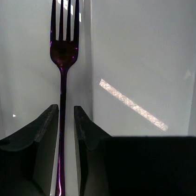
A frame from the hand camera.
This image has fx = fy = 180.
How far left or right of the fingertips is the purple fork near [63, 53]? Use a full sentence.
The side offset from the fingertips to the purple fork near [63, 53] works out to 0.2 cm to the left.
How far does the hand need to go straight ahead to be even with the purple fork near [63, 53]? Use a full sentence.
Looking down the gripper's axis, the fingertips are behind the purple fork near [63, 53] by 3.5 cm.
